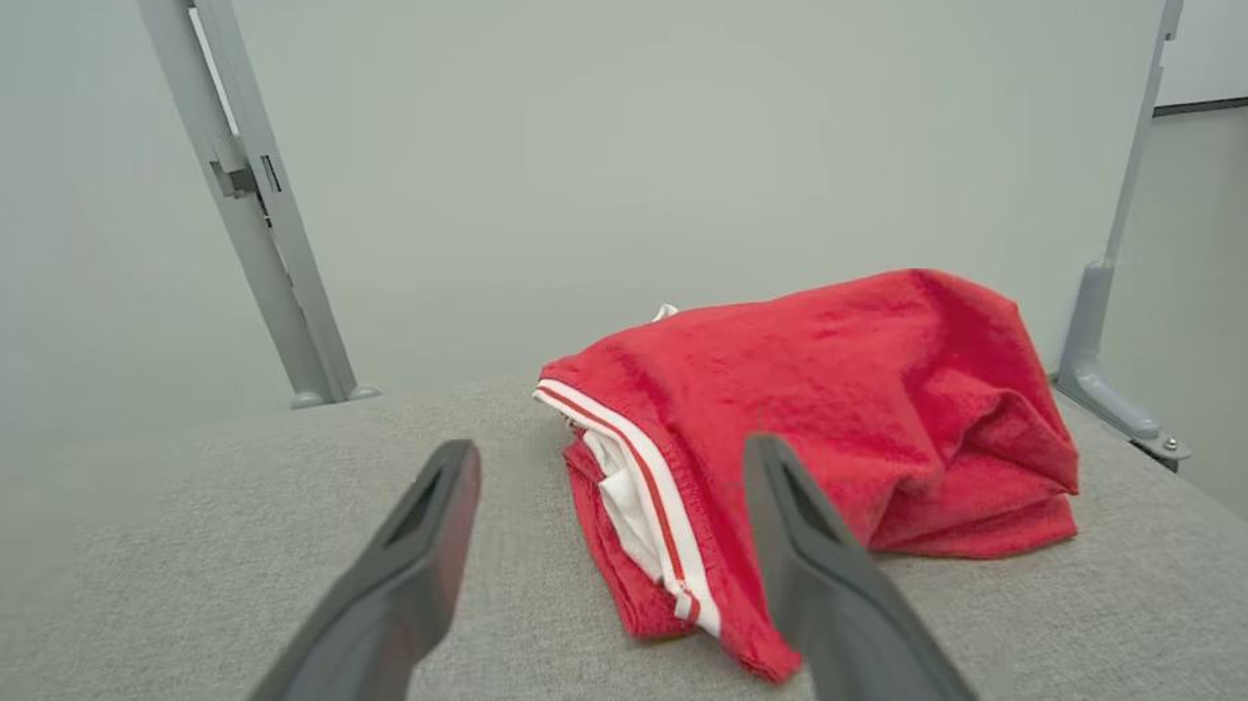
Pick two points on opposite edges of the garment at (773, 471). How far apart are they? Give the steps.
True size ≈ 20.0 cm
Endpoints: (590, 554), (1035, 353)
Size in pixels = √((1035 - 590)² + (554 - 353)²) = 488 px
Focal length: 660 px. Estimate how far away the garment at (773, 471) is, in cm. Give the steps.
Depth = focal length × true size / size in pixels = 660 × 20.0 / 488 = 27.0 cm
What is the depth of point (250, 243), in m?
0.695
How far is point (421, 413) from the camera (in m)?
0.430
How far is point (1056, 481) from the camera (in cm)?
25.9
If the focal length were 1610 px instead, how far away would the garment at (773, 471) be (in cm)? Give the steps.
Depth = focal length × true size / size in pixels = 1610 × 20.0 / 488 = 66.0 cm
